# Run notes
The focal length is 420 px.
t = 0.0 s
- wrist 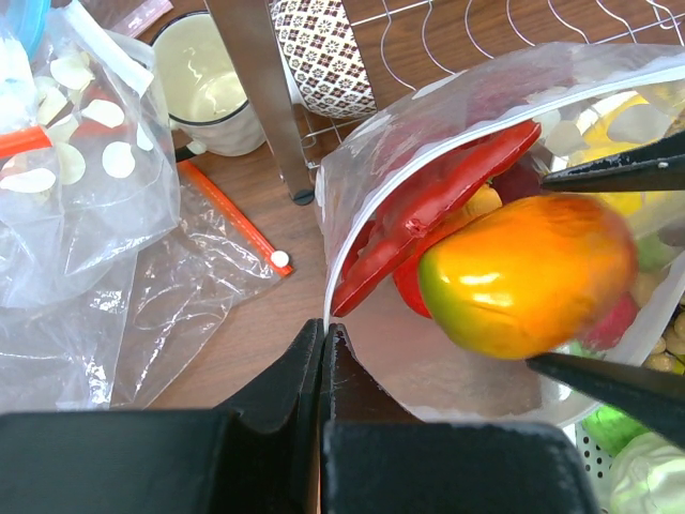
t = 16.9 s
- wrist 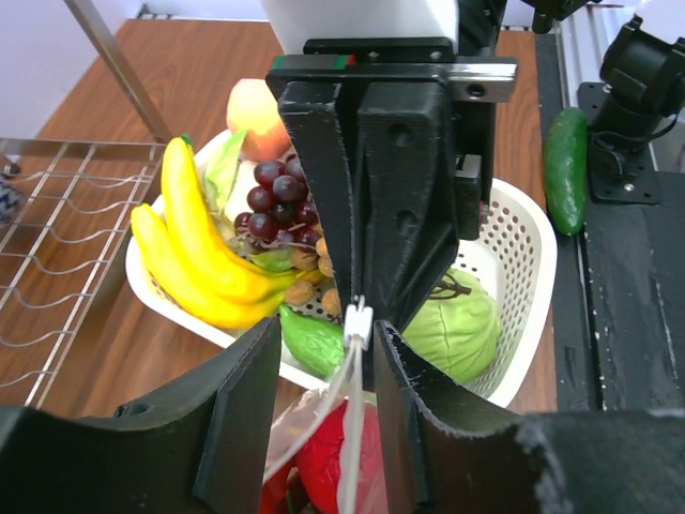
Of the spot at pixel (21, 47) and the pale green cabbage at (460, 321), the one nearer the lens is the pale green cabbage at (460, 321).
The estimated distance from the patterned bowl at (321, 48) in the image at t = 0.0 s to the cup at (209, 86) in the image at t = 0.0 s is 6.3 inches.
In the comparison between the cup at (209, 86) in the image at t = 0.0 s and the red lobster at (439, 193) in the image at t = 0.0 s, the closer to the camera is the red lobster.
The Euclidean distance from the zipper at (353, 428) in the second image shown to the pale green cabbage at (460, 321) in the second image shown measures 6.8 inches.
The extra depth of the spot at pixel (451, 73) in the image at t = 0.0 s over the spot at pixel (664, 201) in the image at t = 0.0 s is 7.8 inches.
